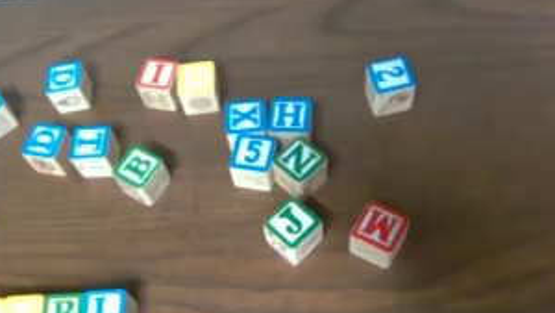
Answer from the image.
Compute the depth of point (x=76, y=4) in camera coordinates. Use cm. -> ~59.0 centimeters.
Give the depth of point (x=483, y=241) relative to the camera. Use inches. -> ~16.9 inches.
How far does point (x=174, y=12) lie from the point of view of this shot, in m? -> ~0.570 meters.
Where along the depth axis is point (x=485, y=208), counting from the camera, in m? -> ~0.443 meters.
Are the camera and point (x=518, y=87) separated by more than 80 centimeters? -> No.
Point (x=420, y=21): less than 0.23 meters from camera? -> No.
